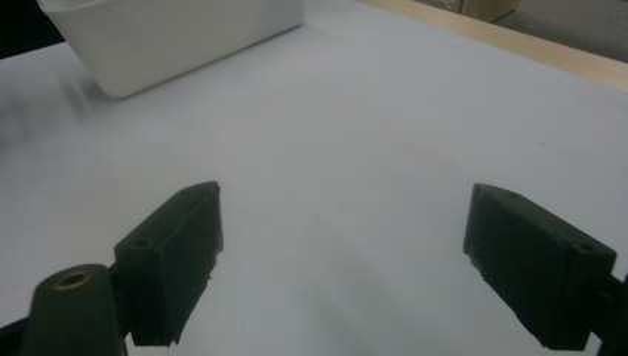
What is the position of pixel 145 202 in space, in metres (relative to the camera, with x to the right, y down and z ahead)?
(-0.129, 0.019, 0.246)

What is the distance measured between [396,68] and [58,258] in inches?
13.12

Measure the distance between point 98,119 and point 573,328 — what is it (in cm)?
38.4

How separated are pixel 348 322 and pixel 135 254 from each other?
14.0cm

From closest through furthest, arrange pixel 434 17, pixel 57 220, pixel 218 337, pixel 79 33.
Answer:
pixel 218 337 → pixel 57 220 → pixel 79 33 → pixel 434 17

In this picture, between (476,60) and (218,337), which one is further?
(476,60)

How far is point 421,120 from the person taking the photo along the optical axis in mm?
279

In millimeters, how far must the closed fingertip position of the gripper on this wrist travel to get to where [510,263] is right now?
54

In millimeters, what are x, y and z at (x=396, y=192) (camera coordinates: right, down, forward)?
(59, 10, 231)

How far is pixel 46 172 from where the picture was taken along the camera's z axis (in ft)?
0.910

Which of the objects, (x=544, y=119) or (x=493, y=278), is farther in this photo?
(x=544, y=119)

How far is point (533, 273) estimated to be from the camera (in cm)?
7.3

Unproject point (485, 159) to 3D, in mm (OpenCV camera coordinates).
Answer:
(130, -14, 242)

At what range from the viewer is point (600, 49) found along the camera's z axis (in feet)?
5.059

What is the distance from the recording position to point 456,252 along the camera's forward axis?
19.5 centimetres

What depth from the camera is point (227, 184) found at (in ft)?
0.822

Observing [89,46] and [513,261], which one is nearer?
[513,261]

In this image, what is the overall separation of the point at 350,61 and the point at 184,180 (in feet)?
0.715

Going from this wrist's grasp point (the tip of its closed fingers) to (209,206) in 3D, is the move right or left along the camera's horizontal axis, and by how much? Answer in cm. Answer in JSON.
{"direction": "left", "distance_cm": 3.7}

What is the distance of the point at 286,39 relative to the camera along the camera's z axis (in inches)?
15.87

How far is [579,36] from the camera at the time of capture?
5.403 feet

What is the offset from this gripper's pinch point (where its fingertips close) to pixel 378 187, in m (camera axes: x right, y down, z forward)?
(0.038, 0.001, 0.123)

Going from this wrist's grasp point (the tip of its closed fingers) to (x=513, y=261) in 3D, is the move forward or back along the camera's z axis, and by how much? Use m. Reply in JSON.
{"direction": "back", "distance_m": 0.033}

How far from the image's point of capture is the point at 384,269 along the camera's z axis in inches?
7.59

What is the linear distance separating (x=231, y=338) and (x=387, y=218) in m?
0.119

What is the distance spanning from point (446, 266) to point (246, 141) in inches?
7.30

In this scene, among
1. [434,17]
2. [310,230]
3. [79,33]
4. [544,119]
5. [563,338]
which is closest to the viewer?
[563,338]
